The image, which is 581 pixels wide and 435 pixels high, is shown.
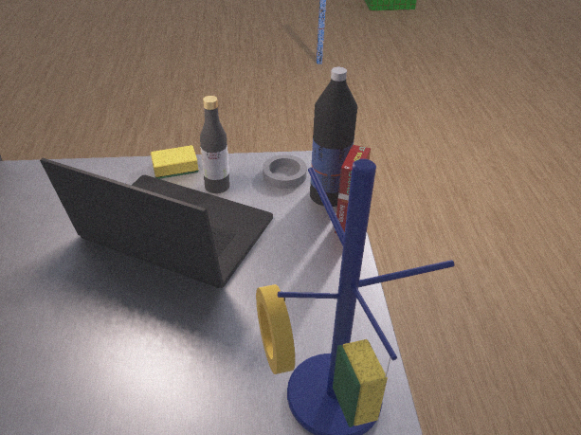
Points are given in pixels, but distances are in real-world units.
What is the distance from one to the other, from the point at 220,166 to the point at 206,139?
74mm

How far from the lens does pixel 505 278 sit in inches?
83.17

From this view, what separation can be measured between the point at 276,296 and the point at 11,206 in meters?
0.827

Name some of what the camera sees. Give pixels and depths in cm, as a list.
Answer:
- bottle (214,149): 120.7 cm
- laptop (160,222): 97.3 cm

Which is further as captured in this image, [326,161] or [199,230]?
[326,161]

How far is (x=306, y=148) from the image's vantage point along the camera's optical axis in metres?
2.754

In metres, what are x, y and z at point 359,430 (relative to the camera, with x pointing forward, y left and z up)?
(0.837, -0.103, -0.320)

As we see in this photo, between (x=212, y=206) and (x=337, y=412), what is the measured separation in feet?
1.824

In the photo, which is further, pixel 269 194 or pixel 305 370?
pixel 269 194

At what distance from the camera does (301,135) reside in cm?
284.0

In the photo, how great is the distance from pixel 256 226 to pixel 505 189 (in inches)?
67.08

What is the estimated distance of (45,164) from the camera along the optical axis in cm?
99.6

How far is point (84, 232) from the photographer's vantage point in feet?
3.720

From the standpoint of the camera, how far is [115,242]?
1.106 meters

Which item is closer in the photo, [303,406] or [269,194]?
[303,406]

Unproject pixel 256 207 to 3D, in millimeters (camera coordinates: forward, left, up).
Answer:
(1253, 78, 24)

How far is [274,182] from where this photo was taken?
1302 millimetres

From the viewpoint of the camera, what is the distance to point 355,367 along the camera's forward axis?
0.658 metres
